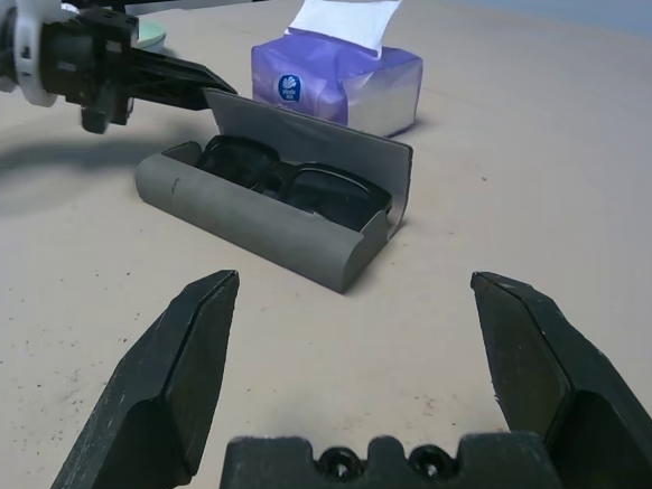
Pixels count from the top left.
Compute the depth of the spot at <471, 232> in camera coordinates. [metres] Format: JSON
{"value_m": 0.274}
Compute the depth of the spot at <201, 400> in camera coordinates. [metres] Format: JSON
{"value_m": 0.092}
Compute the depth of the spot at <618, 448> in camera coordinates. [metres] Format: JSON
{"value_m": 0.071}
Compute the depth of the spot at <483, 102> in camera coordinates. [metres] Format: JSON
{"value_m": 0.479}
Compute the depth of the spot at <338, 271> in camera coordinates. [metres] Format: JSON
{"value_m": 0.216}
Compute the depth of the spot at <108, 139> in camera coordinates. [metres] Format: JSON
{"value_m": 0.337}
